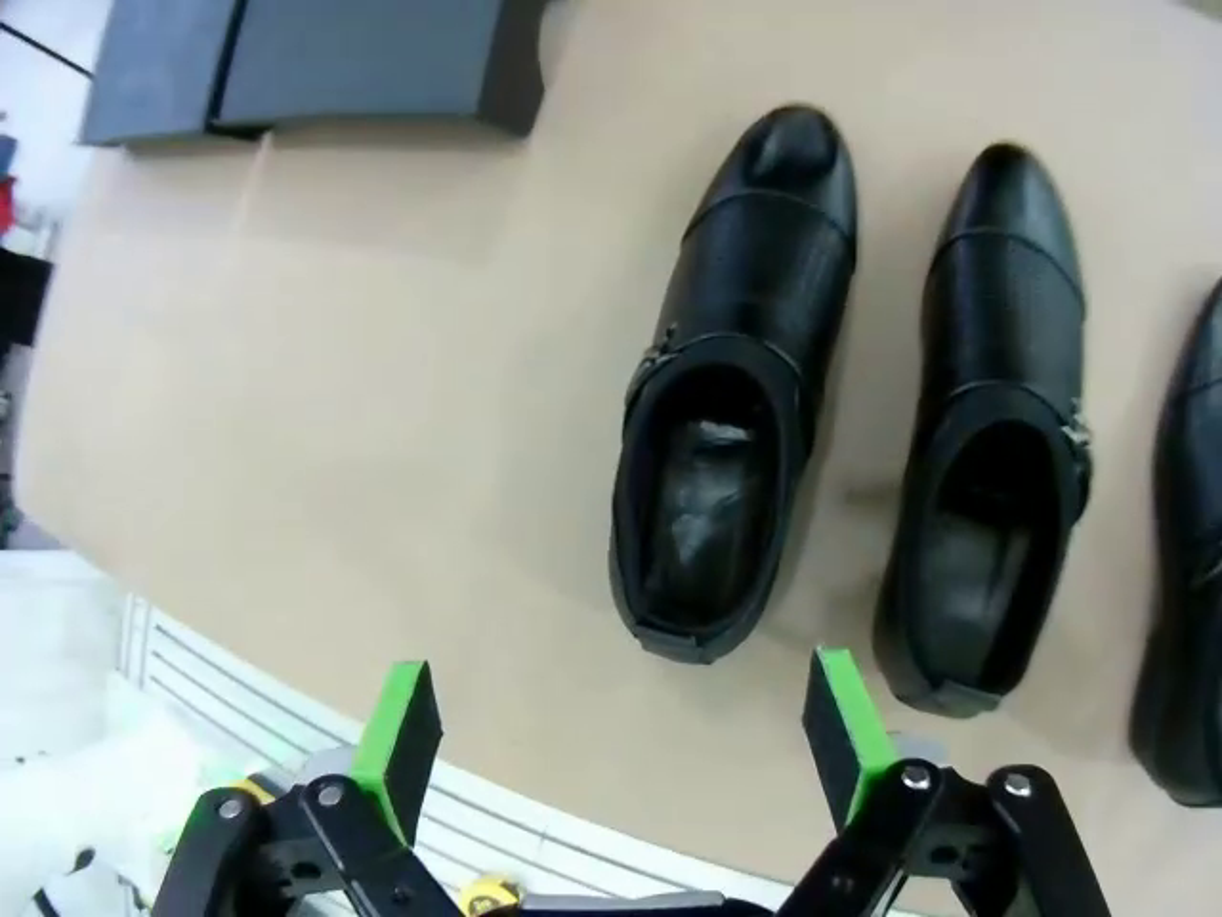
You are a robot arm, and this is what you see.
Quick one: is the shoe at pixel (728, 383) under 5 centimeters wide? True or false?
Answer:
False.
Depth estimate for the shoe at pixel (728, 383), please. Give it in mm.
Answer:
It's roughly 255 millimeters from the lens.
